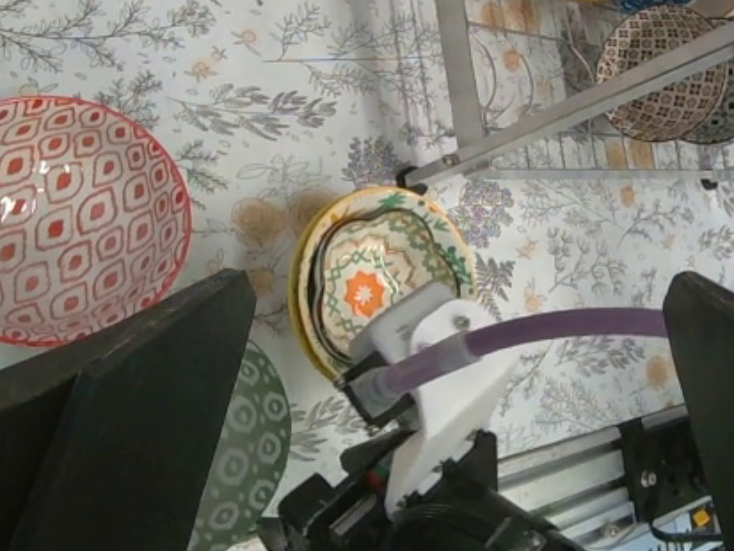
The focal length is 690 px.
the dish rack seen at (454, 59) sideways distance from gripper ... left by 0.8 cm
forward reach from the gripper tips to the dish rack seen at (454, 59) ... 30.0 cm
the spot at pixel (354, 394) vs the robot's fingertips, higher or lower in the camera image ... lower
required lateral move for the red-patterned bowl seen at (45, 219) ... left
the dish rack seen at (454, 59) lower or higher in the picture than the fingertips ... higher
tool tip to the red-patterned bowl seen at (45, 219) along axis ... 13.6 cm
